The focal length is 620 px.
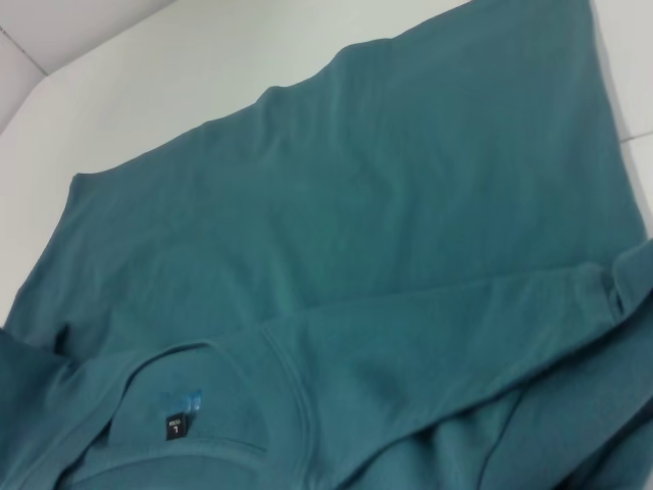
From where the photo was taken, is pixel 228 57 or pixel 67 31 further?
pixel 67 31

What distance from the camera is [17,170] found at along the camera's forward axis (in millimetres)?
851

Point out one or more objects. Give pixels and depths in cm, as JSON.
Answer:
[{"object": "shirt", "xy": [357, 226], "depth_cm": 38.9}, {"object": "tag", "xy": [176, 425], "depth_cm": 36.0}]

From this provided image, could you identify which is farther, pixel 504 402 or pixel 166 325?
pixel 166 325

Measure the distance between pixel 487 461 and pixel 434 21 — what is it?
367 mm

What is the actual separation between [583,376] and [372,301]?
0.120m

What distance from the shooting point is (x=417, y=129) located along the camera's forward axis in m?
0.420

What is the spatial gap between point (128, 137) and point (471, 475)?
0.581m

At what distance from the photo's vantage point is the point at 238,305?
1.326 feet

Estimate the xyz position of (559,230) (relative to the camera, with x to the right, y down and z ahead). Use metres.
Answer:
(0.112, -0.008, 0.306)

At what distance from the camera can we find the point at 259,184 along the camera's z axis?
48.6 centimetres

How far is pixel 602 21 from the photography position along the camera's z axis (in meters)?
0.392

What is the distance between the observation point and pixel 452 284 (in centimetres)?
31.8

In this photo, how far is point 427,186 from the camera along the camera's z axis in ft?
1.241

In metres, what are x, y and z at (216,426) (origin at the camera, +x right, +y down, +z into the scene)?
(-0.063, 0.097, 0.336)

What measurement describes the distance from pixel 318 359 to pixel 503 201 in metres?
0.132

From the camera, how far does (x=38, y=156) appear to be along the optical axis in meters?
0.841
